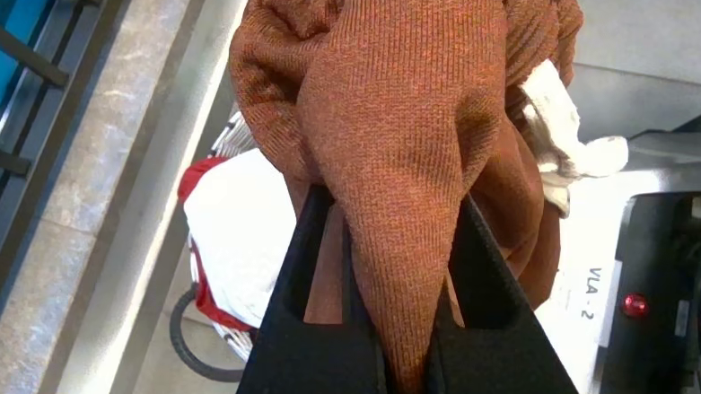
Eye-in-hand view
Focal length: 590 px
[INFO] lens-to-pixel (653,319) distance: 68.8cm
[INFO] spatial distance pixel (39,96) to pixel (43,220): 16.7cm
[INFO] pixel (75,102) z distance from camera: 78.1cm
